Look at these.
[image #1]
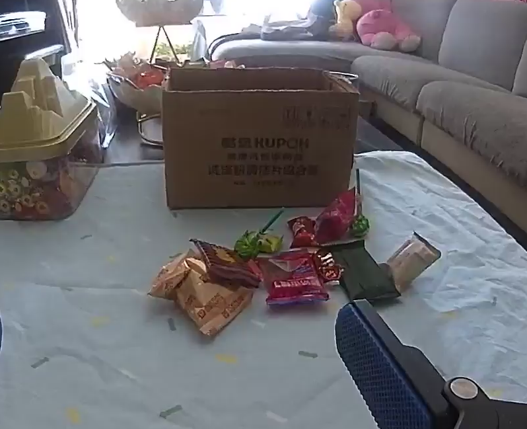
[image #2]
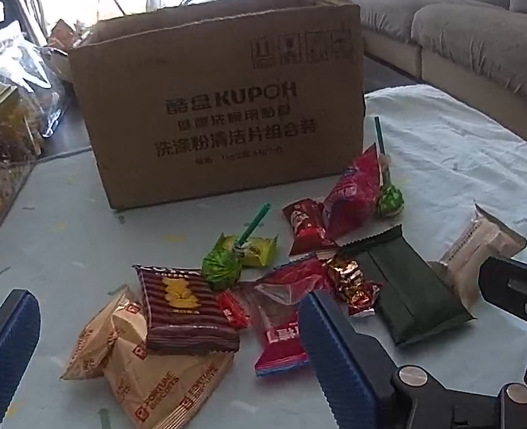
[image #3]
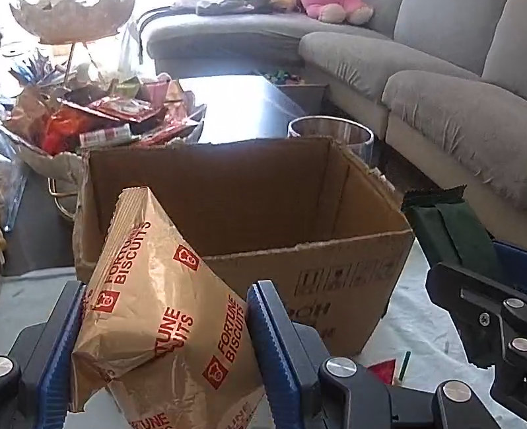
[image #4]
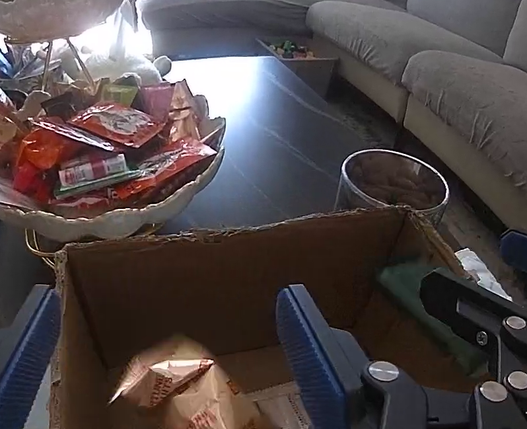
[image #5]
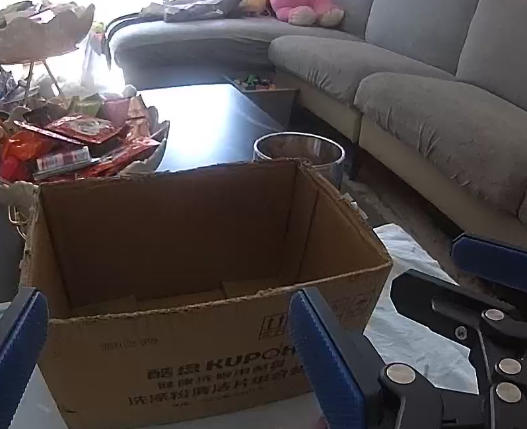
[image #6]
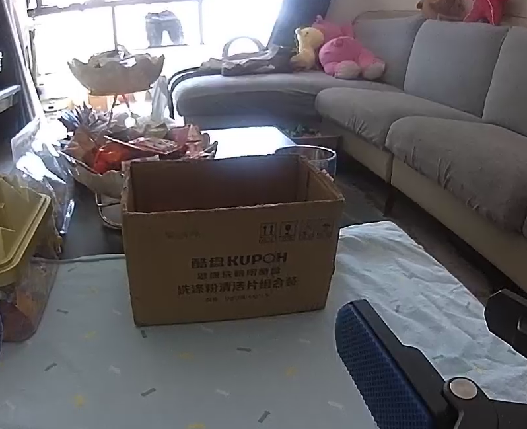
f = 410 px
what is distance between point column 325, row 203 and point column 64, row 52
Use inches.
165.6

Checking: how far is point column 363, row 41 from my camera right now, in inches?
103.0

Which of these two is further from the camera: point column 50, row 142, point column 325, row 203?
point column 50, row 142

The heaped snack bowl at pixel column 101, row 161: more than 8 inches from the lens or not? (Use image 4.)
Yes.

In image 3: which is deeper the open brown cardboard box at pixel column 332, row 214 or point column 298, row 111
point column 298, row 111

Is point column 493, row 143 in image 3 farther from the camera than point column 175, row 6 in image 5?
No.

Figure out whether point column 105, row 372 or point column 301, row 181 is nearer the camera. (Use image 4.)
point column 105, row 372

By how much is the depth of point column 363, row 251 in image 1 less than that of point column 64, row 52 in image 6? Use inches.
126.9

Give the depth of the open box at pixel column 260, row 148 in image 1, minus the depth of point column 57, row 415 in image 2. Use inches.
11.4

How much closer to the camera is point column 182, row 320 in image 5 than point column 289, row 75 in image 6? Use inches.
79.9

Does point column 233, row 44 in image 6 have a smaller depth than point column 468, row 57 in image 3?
No.

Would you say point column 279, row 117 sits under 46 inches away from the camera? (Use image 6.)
No.

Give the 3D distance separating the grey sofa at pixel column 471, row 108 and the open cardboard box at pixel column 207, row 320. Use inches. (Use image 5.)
42.3

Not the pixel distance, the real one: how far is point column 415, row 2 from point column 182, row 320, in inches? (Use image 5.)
78.3

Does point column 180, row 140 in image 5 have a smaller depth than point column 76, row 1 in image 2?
Yes.

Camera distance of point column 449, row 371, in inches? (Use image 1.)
11.3

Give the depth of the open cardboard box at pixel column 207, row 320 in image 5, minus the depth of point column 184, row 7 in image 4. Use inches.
-52.1

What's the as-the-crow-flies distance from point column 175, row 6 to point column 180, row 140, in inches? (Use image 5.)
64.7

